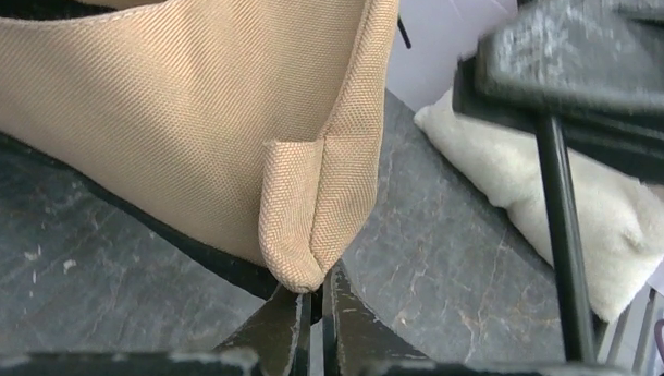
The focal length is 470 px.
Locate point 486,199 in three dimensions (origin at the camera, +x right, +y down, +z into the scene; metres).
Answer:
(0.200, 0.016, 0.612)

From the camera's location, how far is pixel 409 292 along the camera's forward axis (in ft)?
1.48

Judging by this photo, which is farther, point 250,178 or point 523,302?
point 523,302

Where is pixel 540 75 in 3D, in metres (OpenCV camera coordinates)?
(0.043, -0.023, 0.099)

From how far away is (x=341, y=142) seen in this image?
0.12 metres

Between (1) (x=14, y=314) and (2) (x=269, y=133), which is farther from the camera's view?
(1) (x=14, y=314)

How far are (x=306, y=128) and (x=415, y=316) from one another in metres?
0.34

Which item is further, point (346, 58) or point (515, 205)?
point (515, 205)

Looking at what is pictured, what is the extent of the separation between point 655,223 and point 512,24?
0.50 metres

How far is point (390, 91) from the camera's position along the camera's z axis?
705 mm

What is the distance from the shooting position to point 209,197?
0.456 feet

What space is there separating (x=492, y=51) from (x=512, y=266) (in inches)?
19.40

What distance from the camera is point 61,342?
0.29 metres

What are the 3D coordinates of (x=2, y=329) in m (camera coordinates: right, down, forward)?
(-0.207, 0.089, 0.286)

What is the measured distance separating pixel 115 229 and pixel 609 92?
0.35 metres

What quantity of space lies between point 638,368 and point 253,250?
550 mm

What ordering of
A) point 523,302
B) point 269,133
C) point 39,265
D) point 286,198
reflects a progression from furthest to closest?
point 523,302 → point 39,265 → point 269,133 → point 286,198

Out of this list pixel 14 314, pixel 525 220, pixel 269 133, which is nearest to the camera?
pixel 269 133

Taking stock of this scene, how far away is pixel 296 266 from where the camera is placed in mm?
107

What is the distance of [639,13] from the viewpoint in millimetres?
106

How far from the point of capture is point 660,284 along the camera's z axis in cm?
63.8

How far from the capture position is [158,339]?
32.2 cm

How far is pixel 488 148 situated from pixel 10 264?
19.24 inches
